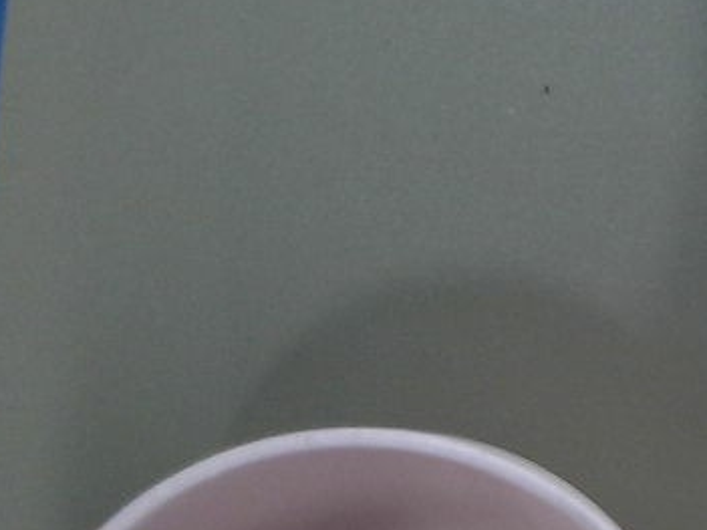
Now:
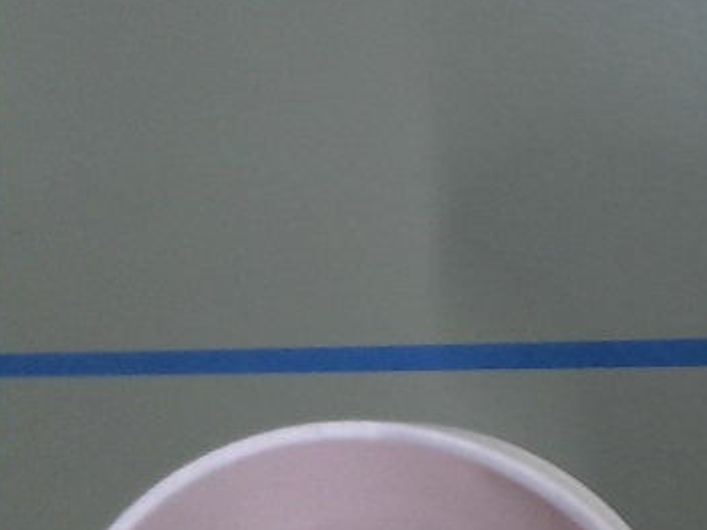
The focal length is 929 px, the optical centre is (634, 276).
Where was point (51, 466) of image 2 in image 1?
out of view
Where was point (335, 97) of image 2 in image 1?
out of view
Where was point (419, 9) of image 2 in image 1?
out of view
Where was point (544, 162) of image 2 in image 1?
out of view
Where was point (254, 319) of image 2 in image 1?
out of view
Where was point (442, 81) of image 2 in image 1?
out of view
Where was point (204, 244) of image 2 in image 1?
out of view
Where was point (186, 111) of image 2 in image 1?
out of view
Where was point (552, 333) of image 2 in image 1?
out of view
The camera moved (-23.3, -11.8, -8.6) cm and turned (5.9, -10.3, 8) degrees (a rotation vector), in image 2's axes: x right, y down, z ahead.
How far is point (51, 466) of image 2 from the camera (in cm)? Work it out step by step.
In image 1: out of view, so can't triangulate
Estimated depth ≈ 40.4 cm
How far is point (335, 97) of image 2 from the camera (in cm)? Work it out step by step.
In image 1: out of view, so can't triangulate
Estimated depth ≈ 38.1 cm
